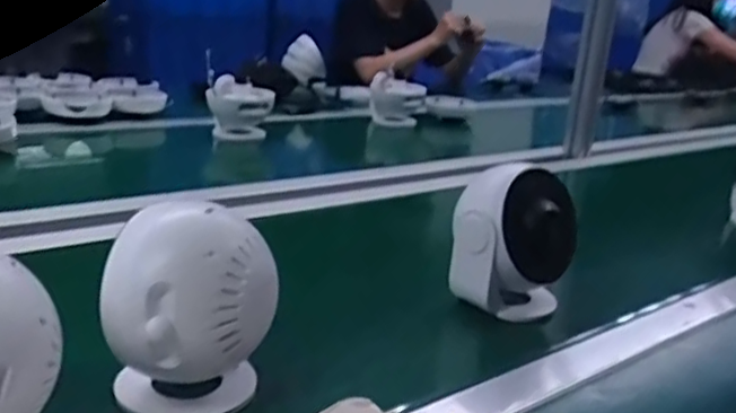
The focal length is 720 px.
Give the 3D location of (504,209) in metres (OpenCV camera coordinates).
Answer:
(0.114, 0.002, 0.603)

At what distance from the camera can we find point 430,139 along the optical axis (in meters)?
1.640

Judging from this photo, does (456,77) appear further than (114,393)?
Yes

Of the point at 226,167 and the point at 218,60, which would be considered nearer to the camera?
the point at 226,167

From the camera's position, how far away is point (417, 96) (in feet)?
4.730

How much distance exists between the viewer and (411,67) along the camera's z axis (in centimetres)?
201.5

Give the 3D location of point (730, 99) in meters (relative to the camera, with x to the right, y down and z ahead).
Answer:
(1.066, -0.313, 2.104)

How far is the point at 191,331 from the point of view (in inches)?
16.43

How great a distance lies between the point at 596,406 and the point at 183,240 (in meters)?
0.317

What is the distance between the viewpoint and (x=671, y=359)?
57.7 cm

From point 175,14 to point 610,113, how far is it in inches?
57.84

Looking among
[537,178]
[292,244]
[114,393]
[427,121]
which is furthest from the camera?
[427,121]

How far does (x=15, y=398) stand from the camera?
13.74 inches

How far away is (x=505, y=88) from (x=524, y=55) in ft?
0.501

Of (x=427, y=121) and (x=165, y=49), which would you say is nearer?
(x=427, y=121)

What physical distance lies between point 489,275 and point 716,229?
62.9 centimetres

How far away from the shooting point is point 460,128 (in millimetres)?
1595

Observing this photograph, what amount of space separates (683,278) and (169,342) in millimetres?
1042

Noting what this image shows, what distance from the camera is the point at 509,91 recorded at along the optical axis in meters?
2.198

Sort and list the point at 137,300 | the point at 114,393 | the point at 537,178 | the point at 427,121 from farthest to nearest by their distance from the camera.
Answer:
the point at 427,121
the point at 537,178
the point at 114,393
the point at 137,300

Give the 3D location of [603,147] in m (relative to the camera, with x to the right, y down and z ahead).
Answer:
(0.464, -0.117, 1.412)

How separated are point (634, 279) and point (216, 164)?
78.7 centimetres

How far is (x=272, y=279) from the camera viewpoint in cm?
46.5
